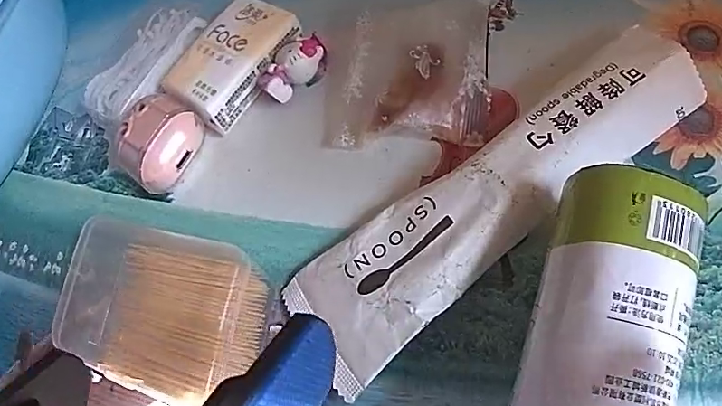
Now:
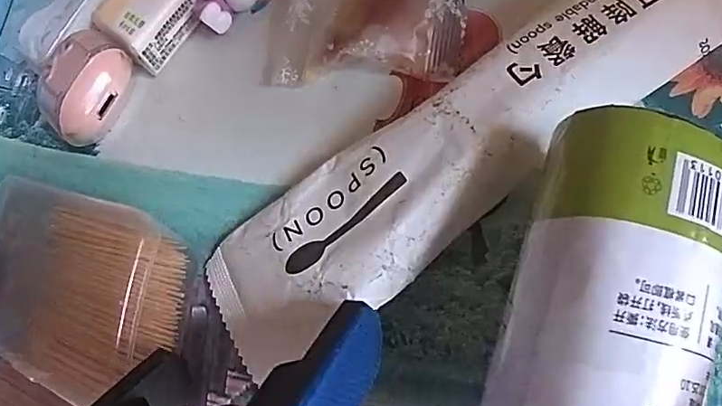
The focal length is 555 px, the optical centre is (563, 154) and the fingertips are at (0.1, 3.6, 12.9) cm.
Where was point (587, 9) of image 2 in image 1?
[587, 88]
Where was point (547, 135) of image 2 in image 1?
[559, 187]
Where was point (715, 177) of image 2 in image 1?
[680, 212]
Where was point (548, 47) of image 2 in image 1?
[558, 119]
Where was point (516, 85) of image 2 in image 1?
[534, 149]
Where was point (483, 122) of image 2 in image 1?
[510, 178]
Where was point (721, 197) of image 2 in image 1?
[686, 226]
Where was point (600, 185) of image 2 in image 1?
[597, 221]
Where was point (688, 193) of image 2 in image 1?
[661, 224]
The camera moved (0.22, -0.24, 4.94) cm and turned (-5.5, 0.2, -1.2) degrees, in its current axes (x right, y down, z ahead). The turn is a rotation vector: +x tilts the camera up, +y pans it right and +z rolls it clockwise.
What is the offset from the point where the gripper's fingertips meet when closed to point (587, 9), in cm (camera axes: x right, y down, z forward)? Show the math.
Same point in image 1: (587, 88)
Lens distortion: too large to triangulate
Depth ≈ 16.8 cm
Right of the camera = (x − centre x) × depth ÷ focal length = (587 − 563) × 16.8 ÷ 555 = 0.7 cm
Down from the camera = (y − centre y) × depth ÷ focal length = (9 − 154) × 16.8 ÷ 555 = -4.4 cm
From the fingertips = (right, down, depth) − fingertips = (0.7, -4.4, 16.8) − (0.1, 3.6, 12.9) = (0.6, -8.0, 3.9) cm
If I closed now, would that point be between the fingertips? no
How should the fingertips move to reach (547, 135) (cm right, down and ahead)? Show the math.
Same point in image 1: (559, 187)
Lens distortion: small
Without the rotation = (559, 187) rotated by (5.5, -0.2, 1.2) degrees = (557, 134)
Shift in x = 557 − 547 = 10 px
Pixels from centre = 557 − 563 = -6 px
Depth = (focal length × move right − pixels from centre × move ahead) ÷ shift = (555 × 0.22 − (-6) × 4.94) ÷ 10 = (122.1 − (-29.64)) ÷ 10 = 151.74 ÷ 10 = 15.2 cm
Right of the camera = (x − centre x) × depth ÷ focal length = (547 − 563) × 15.2 ÷ 555 = -0.4 cm
Down from the camera = (y − centre y) × depth ÷ focal length = (135 − 154) × 15.2 ÷ 555 = -0.5 cm
From the fingertips = (right, down, depth) − fingertips = (-0.4, -0.5, 15.2) − (0.1, 3.6, 12.9) = (-0.5, -4.1, 2.3) cm
If I closed now, would that point be between the fingertips? no
